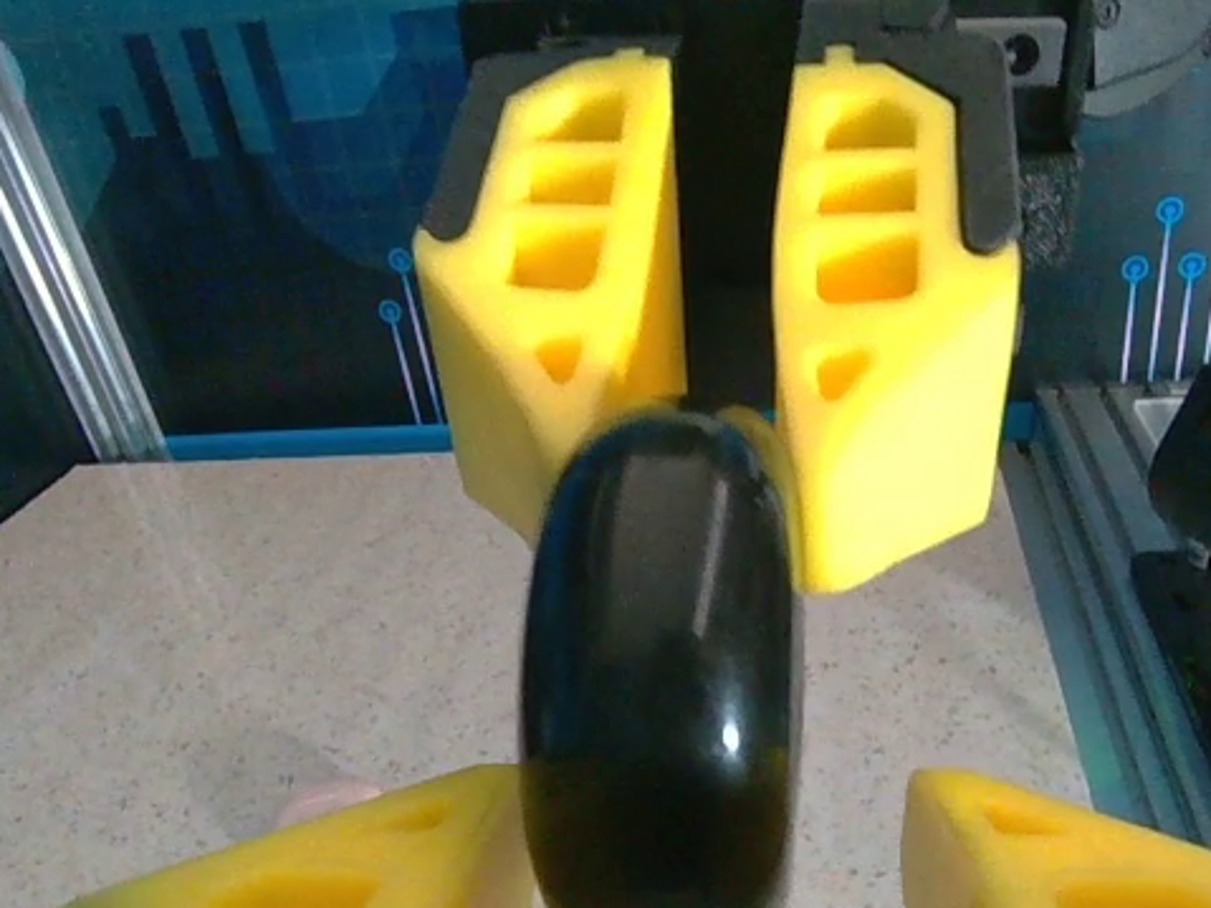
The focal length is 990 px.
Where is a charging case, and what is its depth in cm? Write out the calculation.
Location: (658, 691)
Edge pixels: (522, 695), (797, 695)
Apparent size = 797 - 522 = 275 px
Physical size: about 1.9 cm
Depth = focal length * physical size / apparent size = 990 * 1.9 / 275 = 6.8 cm
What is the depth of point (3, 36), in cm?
67.6
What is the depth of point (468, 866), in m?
0.070
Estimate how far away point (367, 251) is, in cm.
72.5
